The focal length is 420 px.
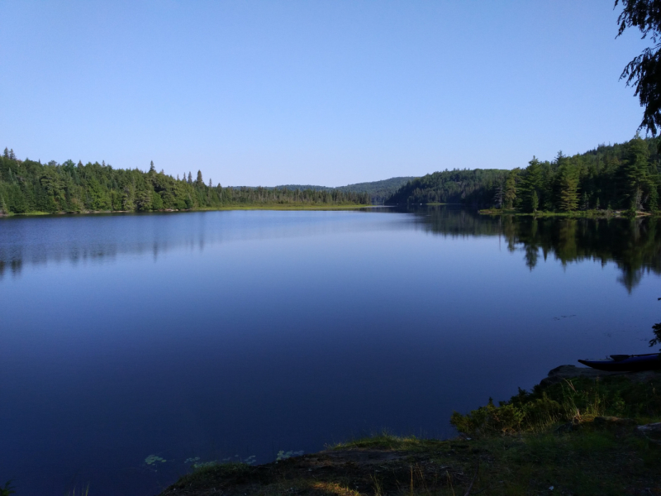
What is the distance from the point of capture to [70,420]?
26.0 ft

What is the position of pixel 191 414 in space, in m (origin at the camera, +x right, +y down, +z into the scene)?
(-2.68, 3.21, 8.11)

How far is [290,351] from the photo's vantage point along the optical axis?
443 inches

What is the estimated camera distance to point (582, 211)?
224 ft

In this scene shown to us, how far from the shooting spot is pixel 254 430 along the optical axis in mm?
7574

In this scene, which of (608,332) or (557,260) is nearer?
(608,332)

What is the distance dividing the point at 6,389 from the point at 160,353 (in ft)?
10.8

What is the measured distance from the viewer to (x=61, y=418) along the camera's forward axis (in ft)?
26.2

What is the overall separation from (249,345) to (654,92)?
10286mm

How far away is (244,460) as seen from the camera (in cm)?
669

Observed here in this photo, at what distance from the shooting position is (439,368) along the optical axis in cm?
1020

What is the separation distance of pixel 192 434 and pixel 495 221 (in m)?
64.0

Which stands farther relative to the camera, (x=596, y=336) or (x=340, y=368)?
(x=596, y=336)

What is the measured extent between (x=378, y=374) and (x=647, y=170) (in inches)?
2624

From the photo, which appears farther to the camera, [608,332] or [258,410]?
[608,332]

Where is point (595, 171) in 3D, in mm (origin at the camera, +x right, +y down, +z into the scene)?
(44010, -12702, 69938)

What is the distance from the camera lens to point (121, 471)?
255 inches

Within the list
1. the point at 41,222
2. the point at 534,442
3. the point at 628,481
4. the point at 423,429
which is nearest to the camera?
the point at 628,481

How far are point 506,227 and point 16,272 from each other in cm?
4792

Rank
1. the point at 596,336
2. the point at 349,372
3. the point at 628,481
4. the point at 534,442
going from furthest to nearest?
the point at 596,336 > the point at 349,372 > the point at 534,442 > the point at 628,481

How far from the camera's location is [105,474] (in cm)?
643

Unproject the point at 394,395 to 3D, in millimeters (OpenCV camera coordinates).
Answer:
(1342, 3091, 8820)

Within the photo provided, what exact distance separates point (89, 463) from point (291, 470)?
351cm
